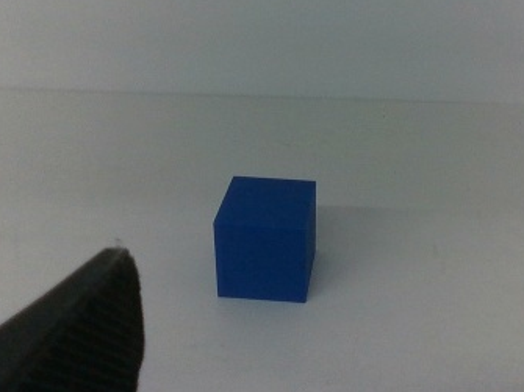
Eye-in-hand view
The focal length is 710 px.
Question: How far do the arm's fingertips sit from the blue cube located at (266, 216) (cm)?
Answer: Close to 26.4 cm.

